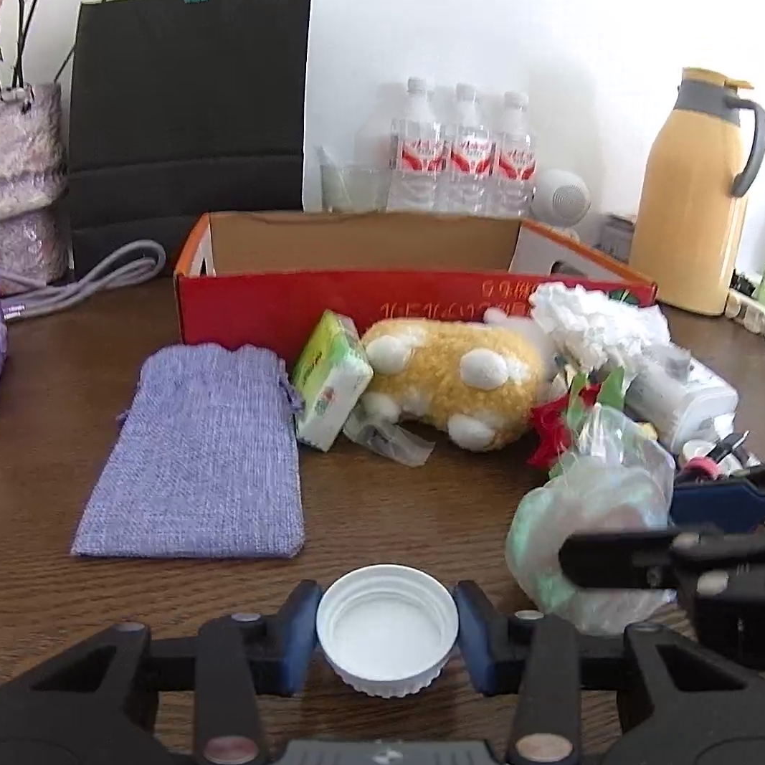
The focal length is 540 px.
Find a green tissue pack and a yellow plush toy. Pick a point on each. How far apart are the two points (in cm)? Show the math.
Green tissue pack: pixel (331, 387), depth ≈ 24.3 cm
Yellow plush toy: pixel (457, 383), depth ≈ 24.8 cm
Offset across the image ≈ 5.8 cm
Depth offset = 24.8 - 24.3 = 0.5 cm
Total distance = sqrt(offset across the image^2 + depth offset^2) = sqrt(5.8^2 + 0.5^2) = 5.8 cm
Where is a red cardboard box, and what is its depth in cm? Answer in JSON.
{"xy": [320, 297], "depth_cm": 30.0}
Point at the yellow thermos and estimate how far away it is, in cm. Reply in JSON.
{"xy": [700, 190], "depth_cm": 47.8}
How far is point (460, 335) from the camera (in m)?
0.257
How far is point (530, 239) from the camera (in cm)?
49.1
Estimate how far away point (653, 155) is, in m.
0.513
